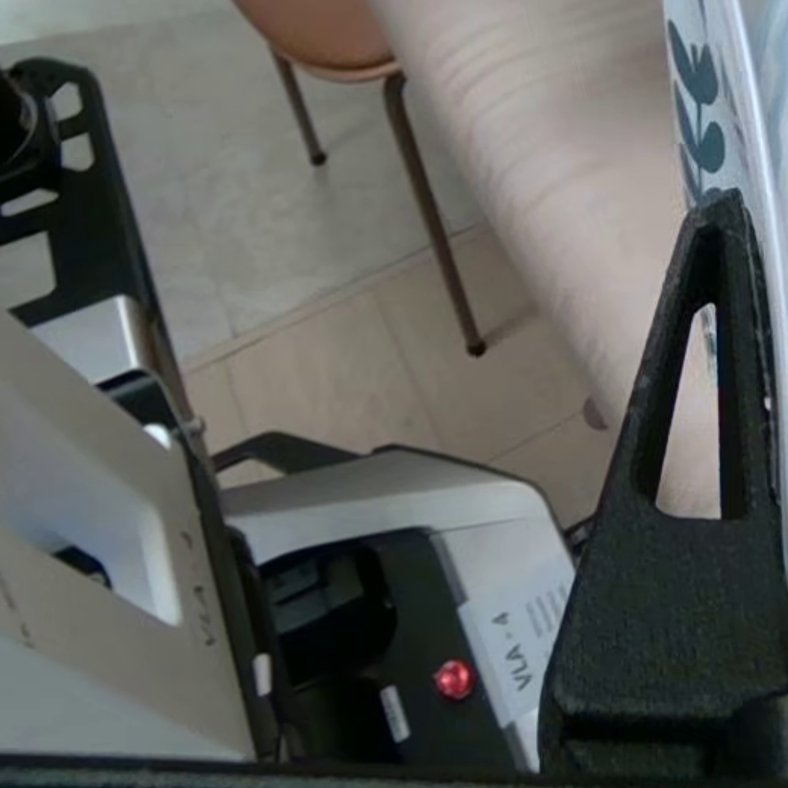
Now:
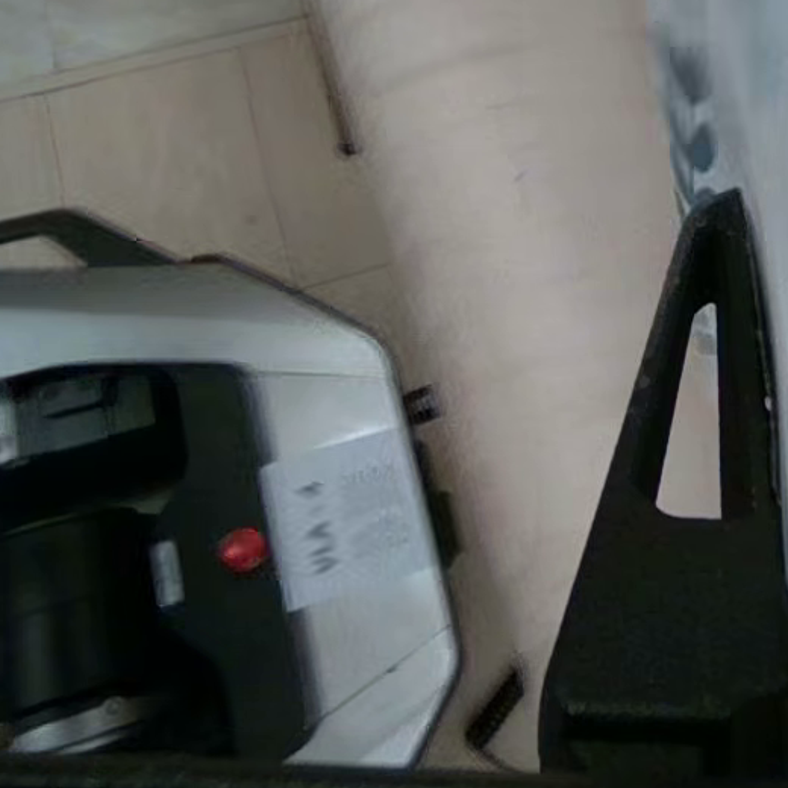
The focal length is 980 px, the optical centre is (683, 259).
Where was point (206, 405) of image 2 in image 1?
[405, 565]
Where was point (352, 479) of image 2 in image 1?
[533, 605]
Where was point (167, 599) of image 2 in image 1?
[399, 734]
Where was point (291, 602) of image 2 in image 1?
[502, 718]
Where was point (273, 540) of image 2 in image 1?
[479, 666]
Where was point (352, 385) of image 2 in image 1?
[520, 527]
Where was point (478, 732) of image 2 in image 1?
out of view
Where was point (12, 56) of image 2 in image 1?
[196, 333]
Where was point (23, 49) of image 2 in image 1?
[204, 325]
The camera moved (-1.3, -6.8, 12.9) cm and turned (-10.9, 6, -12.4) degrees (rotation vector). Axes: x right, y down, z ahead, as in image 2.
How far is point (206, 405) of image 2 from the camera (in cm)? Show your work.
In image 1: (405, 565)
Lens distortion: small
Corrected for the turn = (405, 565) rotated by (10.9, -6, 12.4) degrees = (262, 302)
Disparity in y = 302 - 405 = -103 px
Pixels from centre = 302 - 259 = 43 px
Depth = (focal length * move down - pixels from centre * move ahead) / disparity = (980 * (-6.8) - 43 * 12.9) / (-103) = (-6664 - 554.7) / (-103) = -7218.7 / (-103) = 70.1 cm
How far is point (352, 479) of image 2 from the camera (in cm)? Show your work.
In image 1: (533, 605)
Lens distortion: small
Corrected for the turn = (533, 605) rotated by (10.9, -6, 12.4) degrees = (385, 364)
Disparity in y = 364 - 479 = -115 px
Pixels from centre = 364 - 259 = 105 px
Depth = (focal length * move down - pixels from centre * move ahead) / disparity = (980 * (-6.8) - 105 * 12.9) / (-115) = (-6664 - 1354.5) / (-115) = -8018.5 / (-115) = 69.7 cm
